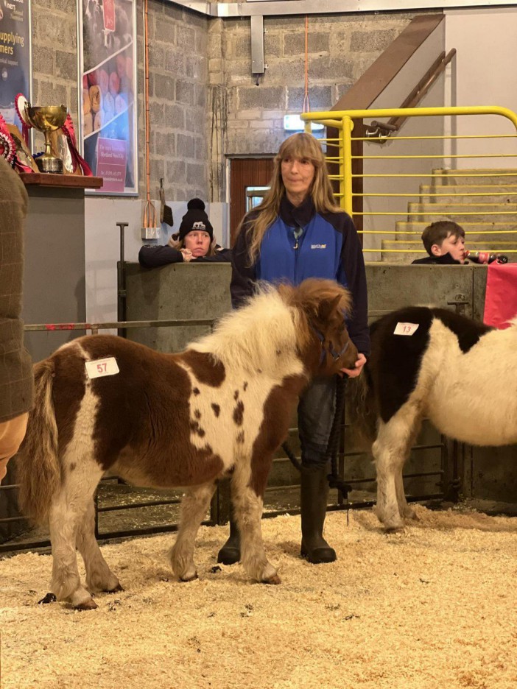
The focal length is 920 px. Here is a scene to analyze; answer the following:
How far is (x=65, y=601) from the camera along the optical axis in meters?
3.72

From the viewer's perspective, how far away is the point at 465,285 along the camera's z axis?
5594mm

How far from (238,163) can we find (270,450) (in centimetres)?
748

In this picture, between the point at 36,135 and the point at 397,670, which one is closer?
the point at 397,670

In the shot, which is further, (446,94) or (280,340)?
(446,94)

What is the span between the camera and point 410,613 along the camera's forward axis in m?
3.67

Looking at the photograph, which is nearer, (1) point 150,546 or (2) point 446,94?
(1) point 150,546

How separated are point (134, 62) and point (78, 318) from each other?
4277 millimetres

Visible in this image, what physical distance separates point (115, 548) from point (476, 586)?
5.76 feet

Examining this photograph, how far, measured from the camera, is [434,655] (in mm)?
3223

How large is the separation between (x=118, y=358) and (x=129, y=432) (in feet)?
0.96

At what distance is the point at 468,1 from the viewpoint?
33.5 feet

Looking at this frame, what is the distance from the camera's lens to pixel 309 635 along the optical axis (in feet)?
11.1

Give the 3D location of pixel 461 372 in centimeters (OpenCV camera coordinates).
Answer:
(108, 15, 489)

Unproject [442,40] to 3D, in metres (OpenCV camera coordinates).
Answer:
(2.03, -3.35, 10.19)

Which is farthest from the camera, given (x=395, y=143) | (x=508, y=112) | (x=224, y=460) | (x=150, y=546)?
(x=395, y=143)

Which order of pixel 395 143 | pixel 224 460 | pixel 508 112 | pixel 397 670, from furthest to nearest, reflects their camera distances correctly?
pixel 395 143 > pixel 508 112 > pixel 224 460 > pixel 397 670

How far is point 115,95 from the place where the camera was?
8.84m

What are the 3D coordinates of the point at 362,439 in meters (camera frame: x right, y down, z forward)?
(0.59, 0.54, 5.20)

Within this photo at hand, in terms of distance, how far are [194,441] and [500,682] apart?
1.45 m

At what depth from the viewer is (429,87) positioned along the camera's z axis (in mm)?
9625

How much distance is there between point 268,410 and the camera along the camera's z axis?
3.90 m

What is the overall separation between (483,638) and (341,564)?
105cm
